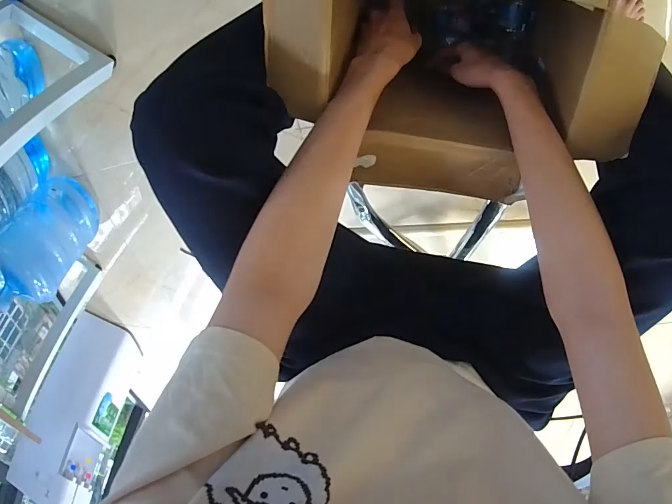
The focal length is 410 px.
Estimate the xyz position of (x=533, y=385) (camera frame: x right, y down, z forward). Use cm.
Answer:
(21.7, 15.6, 40.1)

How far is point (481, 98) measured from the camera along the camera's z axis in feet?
1.516

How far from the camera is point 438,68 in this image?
0.494m

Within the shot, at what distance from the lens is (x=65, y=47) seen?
740 mm

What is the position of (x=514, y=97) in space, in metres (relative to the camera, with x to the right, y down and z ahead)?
(0.177, -0.157, 0.359)

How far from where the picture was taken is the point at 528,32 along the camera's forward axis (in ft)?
1.602

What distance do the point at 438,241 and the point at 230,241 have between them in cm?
68.4

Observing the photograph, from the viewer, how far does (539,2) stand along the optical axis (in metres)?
0.449

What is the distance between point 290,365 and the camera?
471 millimetres

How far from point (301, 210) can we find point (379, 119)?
167 millimetres

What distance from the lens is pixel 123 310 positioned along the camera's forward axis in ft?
5.164

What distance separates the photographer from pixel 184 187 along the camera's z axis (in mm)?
323

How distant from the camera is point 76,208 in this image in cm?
110.0

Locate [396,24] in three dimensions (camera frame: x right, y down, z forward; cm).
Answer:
(6.2, -26.5, 41.6)
